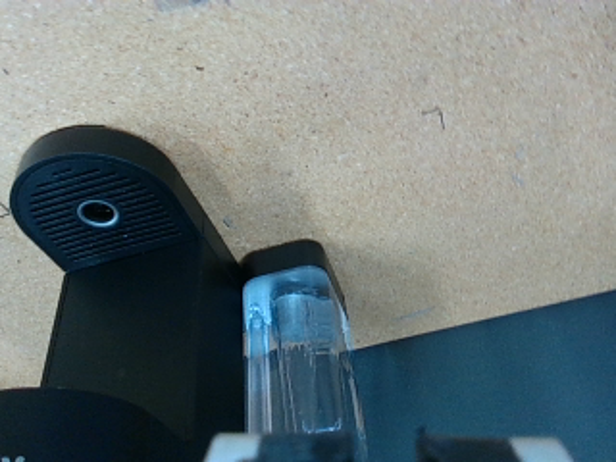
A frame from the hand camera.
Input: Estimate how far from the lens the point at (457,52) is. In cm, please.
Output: The distance between the lens and the point at (457,52) is 39.4 cm.
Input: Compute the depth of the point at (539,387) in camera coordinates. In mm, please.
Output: From where the picture was taken, the point at (539,387) is about 602 mm away.
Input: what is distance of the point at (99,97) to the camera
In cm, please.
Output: The point at (99,97) lies at roughly 39.2 cm from the camera.
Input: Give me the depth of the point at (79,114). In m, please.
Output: Along the camera's viewing axis, the point at (79,114) is 0.401 m out.
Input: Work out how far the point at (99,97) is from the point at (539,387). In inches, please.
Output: Between the point at (99,97) and the point at (539,387), the distance is 19.4 in.
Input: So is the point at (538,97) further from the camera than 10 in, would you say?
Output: Yes.
